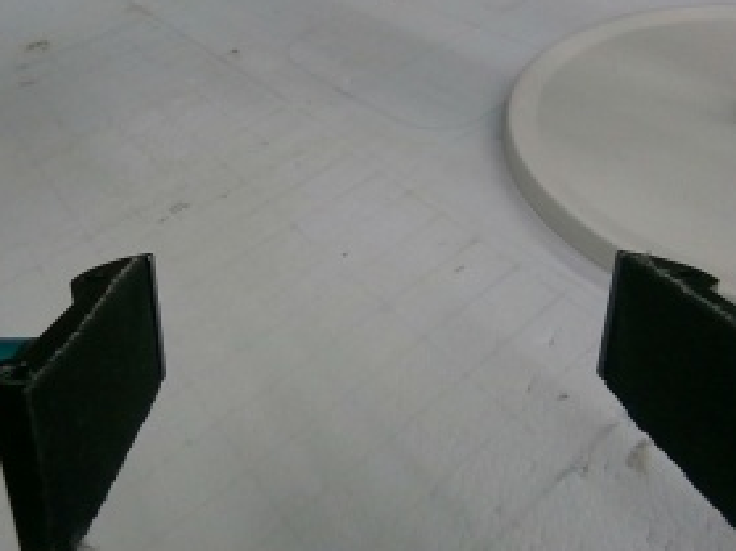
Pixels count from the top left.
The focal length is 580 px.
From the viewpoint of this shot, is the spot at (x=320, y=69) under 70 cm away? Yes.
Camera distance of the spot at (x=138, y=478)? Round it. About 17 cm.
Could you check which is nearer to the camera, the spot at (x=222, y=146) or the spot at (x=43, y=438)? The spot at (x=43, y=438).
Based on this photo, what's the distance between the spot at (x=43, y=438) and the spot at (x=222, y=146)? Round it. About 24 cm.
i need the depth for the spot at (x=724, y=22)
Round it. About 29 cm.
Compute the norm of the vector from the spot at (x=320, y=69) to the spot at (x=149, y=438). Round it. About 23 cm.
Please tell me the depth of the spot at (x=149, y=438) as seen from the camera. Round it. About 18 cm.
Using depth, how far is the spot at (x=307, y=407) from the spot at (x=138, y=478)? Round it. About 5 cm.
